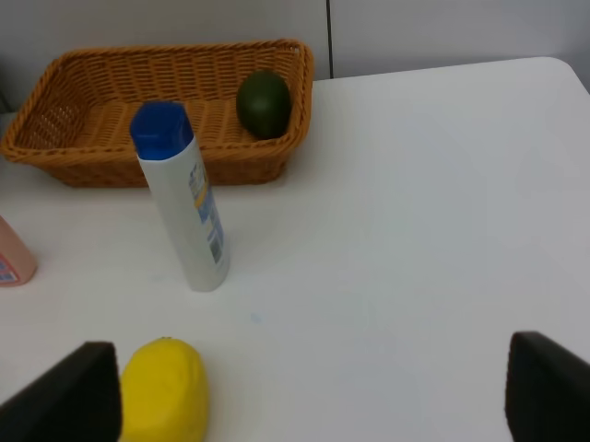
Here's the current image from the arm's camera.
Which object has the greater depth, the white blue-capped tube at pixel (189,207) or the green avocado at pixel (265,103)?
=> the green avocado
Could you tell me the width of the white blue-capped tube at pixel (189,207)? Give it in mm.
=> ~41 mm
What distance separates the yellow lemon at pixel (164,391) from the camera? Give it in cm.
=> ~36 cm
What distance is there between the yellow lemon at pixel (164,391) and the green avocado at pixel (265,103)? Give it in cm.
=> ~31 cm
